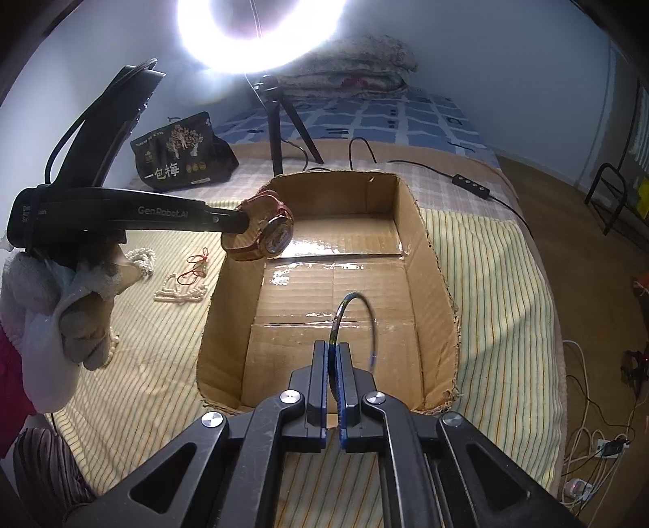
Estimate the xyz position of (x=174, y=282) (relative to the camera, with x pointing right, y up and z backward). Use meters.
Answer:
(-0.199, 0.000, -0.286)

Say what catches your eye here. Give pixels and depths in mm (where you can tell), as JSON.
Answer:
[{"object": "thin beaded bracelet", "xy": [371, 312]}, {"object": "box", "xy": [434, 264], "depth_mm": 193}]

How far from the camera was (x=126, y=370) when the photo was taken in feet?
0.702

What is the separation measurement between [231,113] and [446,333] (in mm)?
1215

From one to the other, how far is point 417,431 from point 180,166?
557mm

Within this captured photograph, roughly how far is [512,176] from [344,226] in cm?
138.5

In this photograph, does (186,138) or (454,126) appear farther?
(454,126)

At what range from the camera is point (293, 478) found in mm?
152

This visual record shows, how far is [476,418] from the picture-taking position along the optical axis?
0.164 metres

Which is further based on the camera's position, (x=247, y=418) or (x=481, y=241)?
(x=481, y=241)

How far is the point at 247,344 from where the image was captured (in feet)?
0.722

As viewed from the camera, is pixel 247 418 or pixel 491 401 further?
pixel 491 401

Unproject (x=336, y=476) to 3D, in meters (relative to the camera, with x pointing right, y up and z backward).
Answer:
(0.008, -0.150, -0.151)

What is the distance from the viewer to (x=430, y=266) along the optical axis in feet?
0.654

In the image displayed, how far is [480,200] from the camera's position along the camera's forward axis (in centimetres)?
34.2

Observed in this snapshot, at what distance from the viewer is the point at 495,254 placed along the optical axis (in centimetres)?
26.1

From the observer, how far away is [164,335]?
24.0cm

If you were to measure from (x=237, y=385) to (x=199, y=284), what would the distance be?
146 mm
